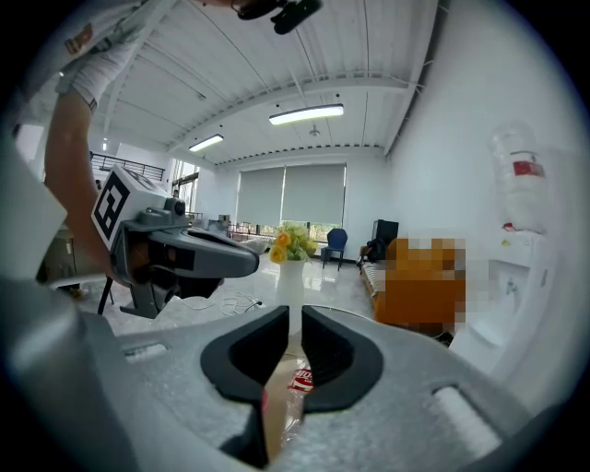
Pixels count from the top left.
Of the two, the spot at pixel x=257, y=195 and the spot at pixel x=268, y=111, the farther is the spot at pixel x=257, y=195.
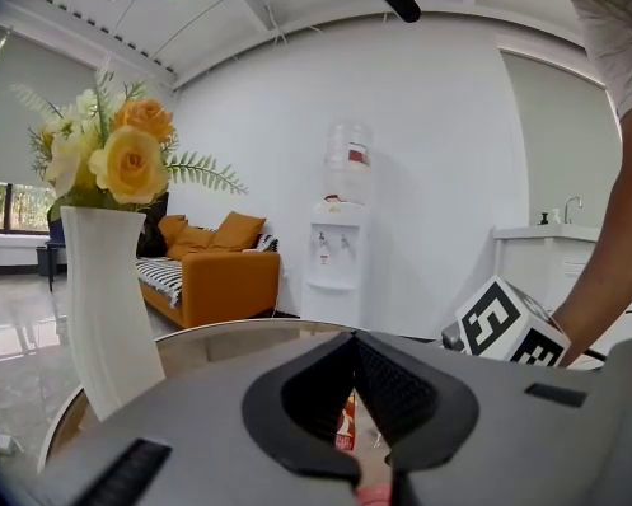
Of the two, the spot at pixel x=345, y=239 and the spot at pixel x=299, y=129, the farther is the spot at pixel x=299, y=129.
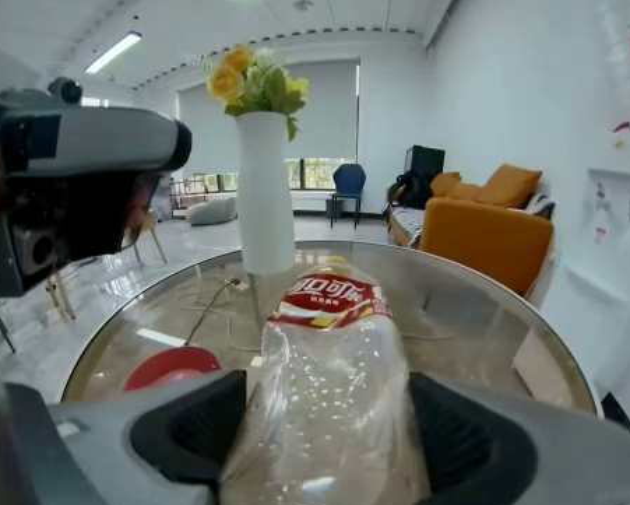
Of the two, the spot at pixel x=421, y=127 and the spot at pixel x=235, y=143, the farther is the spot at pixel x=235, y=143.
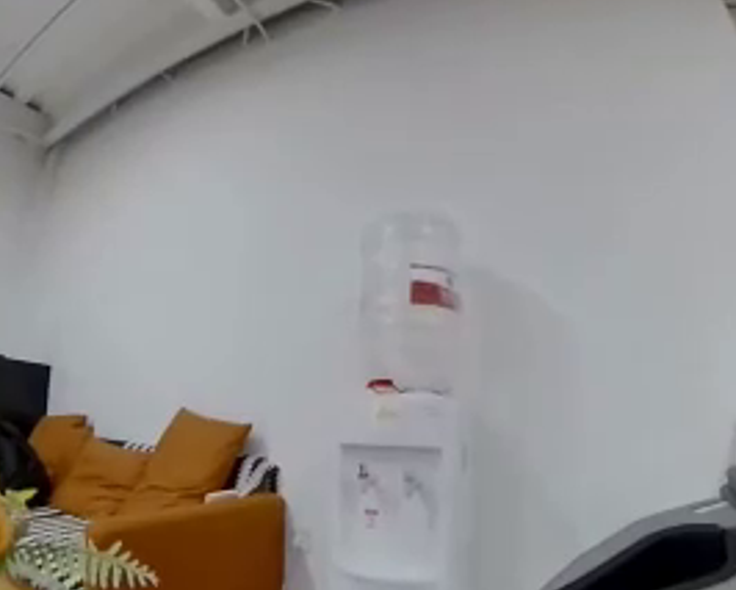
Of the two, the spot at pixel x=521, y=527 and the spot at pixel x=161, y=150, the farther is the spot at pixel x=161, y=150.
